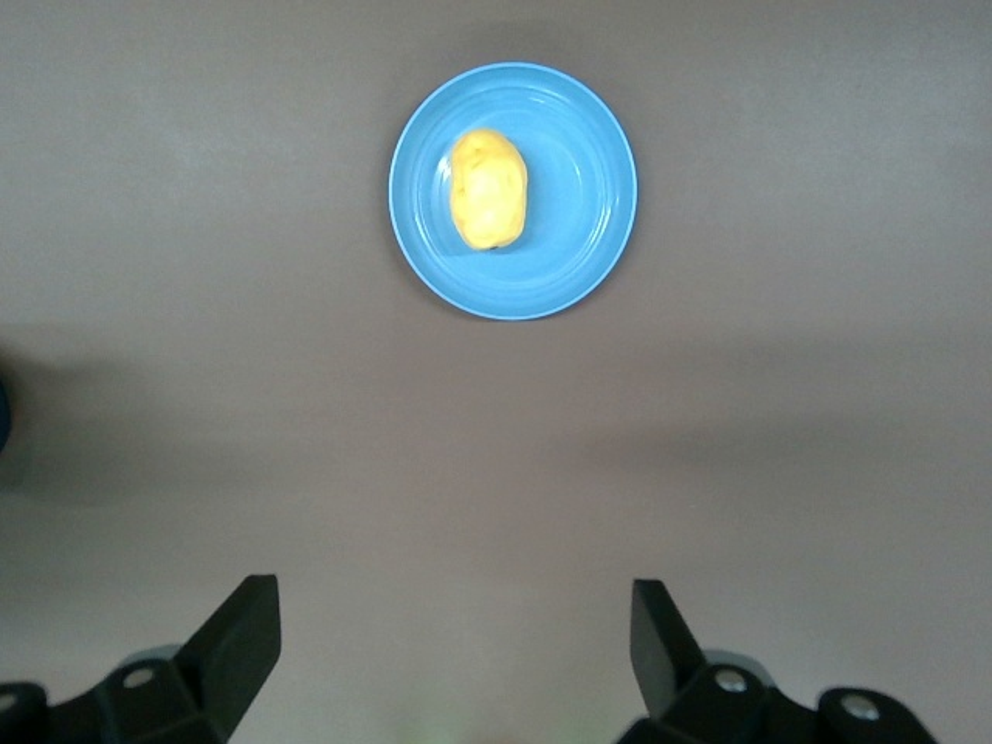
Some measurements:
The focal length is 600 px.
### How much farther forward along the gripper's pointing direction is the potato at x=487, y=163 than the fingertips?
Around 31.0 cm to go.

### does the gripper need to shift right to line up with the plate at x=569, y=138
yes

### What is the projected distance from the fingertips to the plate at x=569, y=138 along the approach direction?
About 35.0 cm, forward only.

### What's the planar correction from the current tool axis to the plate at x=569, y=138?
Go 7.1 cm right and 21.3 cm up.

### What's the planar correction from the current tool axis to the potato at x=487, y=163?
It's 0.4 cm right and 18.4 cm up.

